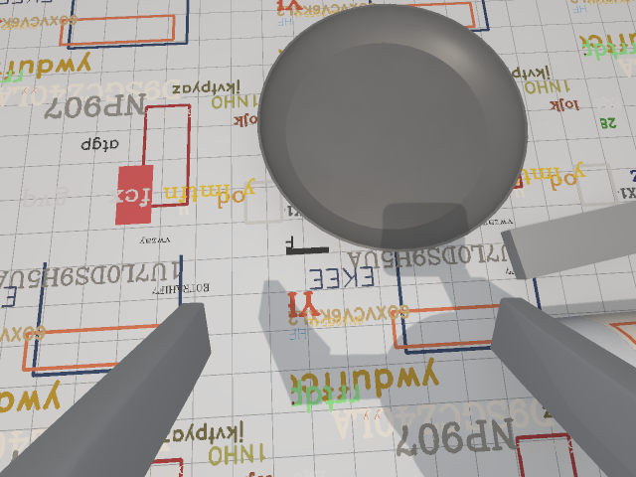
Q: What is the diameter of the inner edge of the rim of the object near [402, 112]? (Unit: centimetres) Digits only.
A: 16
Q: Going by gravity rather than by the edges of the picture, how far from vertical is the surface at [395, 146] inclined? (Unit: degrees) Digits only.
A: 90
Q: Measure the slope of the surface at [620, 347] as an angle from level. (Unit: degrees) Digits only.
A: 38
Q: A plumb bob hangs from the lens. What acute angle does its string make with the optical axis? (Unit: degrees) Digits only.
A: 10
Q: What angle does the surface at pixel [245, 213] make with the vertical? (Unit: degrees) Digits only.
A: 90
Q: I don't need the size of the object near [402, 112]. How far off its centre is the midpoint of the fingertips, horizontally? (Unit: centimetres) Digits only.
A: 12
